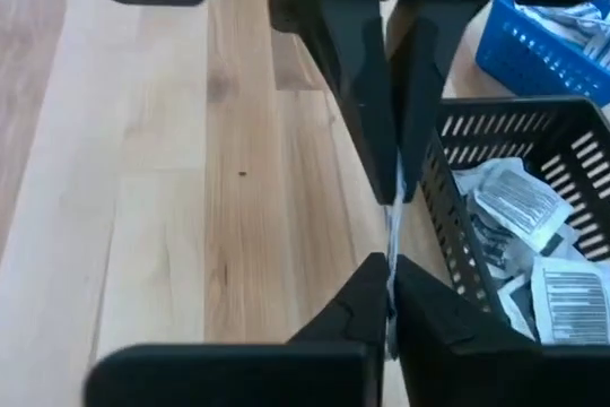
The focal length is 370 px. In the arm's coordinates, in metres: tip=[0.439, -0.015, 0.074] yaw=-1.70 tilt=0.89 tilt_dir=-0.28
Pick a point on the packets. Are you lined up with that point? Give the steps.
Packets: at (522, 204)
Where the gripper would land, going straight down: (345, 324)
Gap right in the picture ≈ 0.095 m
Gap up in the picture ≈ 0.063 m
Picture right, in the arm's axes = (cos(yaw), sin(yaw)) = (cos(-1.70), sin(-1.70)) = (-0.129, -0.992)
Picture up, in the arm's axes = (-sin(yaw), cos(yaw)) = (0.992, -0.129)
Move = gap right × picture right + gap up × picture up = 0.095 × (-0.129, -0.992) + 0.063 × (0.992, -0.129) = (0.050, -0.102) m
Target = tip + move = (0.439, -0.015) + (0.050, -0.102) = (0.489, -0.117) m
Distance to move = √(0.050² + (-0.102)²) = 0.114 m
Lined up (within 0.02 m)? 0.114 ≥ 0.02, so no
